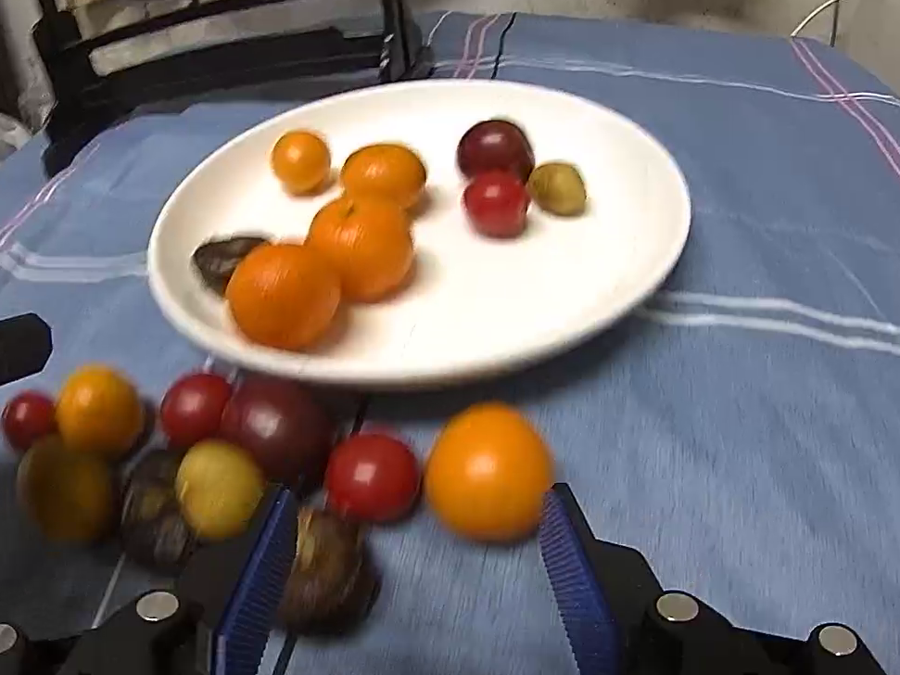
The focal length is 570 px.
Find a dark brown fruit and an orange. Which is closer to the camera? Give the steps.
Dark brown fruit: pixel (219, 259), depth ≈ 23.3 cm
Orange: pixel (285, 287), depth ≈ 19.0 cm
Comparison: 19.0 < 23.3
Closer: orange
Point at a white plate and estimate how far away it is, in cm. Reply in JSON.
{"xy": [481, 304], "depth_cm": 23.1}
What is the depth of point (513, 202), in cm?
24.6
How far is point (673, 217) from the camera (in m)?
0.221
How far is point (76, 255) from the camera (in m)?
0.316
